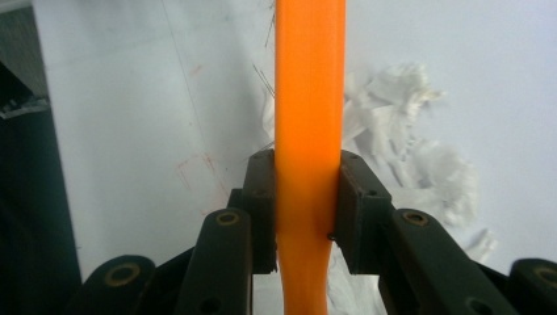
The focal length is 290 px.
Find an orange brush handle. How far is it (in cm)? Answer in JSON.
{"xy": [310, 19], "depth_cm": 8.3}
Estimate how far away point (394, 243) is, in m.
0.067
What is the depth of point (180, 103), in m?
0.232
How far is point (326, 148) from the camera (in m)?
0.090
